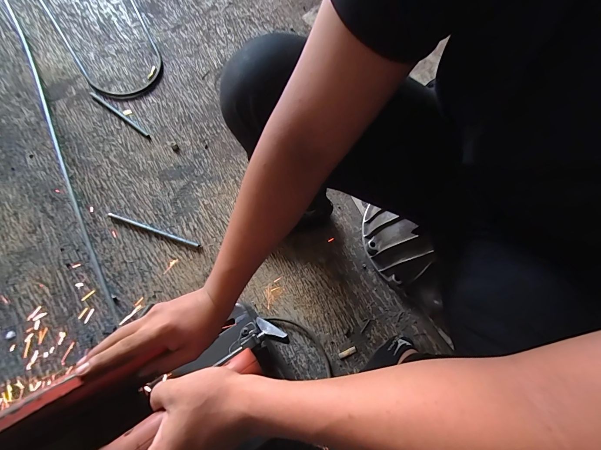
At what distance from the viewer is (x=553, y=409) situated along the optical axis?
165mm

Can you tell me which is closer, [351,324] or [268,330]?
[268,330]

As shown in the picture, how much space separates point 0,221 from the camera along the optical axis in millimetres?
728

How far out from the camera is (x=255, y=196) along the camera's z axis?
0.286m

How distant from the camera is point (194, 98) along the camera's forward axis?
2.843ft

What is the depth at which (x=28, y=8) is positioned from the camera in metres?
0.986

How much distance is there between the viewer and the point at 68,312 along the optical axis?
2.176ft

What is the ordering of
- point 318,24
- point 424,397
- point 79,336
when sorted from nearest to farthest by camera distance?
point 424,397 → point 318,24 → point 79,336

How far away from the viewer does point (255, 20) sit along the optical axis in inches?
38.68

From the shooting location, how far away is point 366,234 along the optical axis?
71.7 cm

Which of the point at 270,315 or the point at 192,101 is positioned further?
the point at 192,101

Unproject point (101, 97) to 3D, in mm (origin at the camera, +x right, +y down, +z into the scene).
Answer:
(-595, -382, 852)

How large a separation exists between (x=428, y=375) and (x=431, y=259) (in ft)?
1.309

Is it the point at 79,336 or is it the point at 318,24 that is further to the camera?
the point at 79,336

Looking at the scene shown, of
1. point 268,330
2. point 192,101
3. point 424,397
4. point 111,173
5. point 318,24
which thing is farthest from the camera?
point 192,101

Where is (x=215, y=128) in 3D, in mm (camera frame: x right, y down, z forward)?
(-249, -284, 835)

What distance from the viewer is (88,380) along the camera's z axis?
0.272 m

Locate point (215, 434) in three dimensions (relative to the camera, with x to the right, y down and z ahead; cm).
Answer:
(-7.2, 17.8, 24.1)

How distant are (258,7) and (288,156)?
103.7 cm

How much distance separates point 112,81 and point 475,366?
3.677ft

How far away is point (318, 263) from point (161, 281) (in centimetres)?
38.6

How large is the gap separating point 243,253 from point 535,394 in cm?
26.7

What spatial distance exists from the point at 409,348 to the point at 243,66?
0.559m
